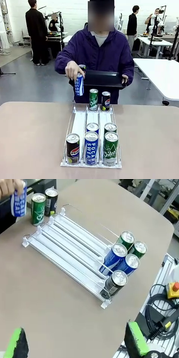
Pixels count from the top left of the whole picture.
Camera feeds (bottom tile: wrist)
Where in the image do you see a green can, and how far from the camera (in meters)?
(37, 208), 0.618 meters

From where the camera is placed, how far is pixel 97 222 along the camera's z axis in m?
0.803

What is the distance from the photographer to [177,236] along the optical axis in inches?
96.93

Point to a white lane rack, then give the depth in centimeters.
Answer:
(72, 247), 68.9 centimeters

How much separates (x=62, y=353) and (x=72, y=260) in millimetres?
325

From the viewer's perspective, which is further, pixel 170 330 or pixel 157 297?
pixel 157 297

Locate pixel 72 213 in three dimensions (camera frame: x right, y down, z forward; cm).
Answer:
(-7.2, -24.6, 78.6)

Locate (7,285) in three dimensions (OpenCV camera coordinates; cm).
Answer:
(-26.8, 5.6, 55.3)

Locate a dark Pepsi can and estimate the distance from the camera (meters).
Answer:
(51, 201), 0.662 meters

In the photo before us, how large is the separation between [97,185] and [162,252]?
0.503 meters

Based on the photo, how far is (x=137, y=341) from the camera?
0.392 feet

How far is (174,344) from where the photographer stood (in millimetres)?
789

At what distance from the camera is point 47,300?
570mm

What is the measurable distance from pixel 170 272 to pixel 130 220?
0.387m

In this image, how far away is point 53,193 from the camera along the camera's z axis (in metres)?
0.657

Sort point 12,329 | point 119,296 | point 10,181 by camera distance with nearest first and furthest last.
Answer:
point 10,181 → point 12,329 → point 119,296

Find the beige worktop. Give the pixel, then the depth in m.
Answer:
(2, 297), 0.529 m

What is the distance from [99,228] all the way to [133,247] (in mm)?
236

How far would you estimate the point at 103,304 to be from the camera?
61.6cm

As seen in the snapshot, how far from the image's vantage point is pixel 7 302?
0.527m

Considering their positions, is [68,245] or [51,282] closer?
[51,282]
